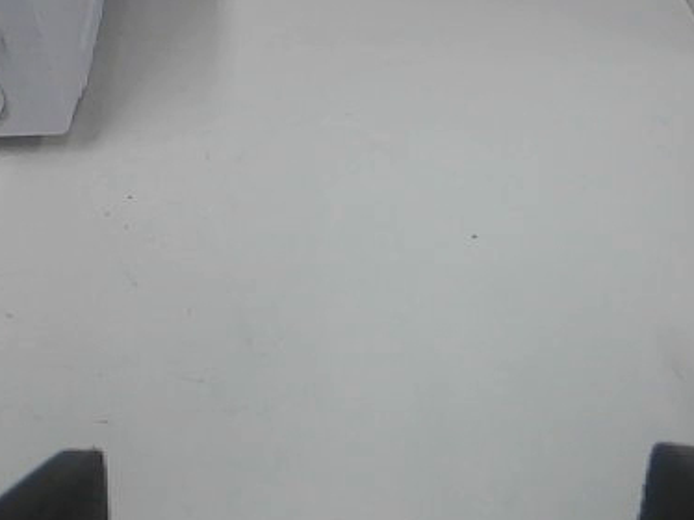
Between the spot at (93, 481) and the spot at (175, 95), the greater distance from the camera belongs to the spot at (175, 95).
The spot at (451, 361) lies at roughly forty-three centimetres from the camera.
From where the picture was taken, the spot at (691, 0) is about sixty-three centimetres away.
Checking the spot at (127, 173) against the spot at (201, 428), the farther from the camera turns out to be the spot at (127, 173).
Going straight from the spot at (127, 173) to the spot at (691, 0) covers forty centimetres.
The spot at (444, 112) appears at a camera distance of fifty-six centimetres.
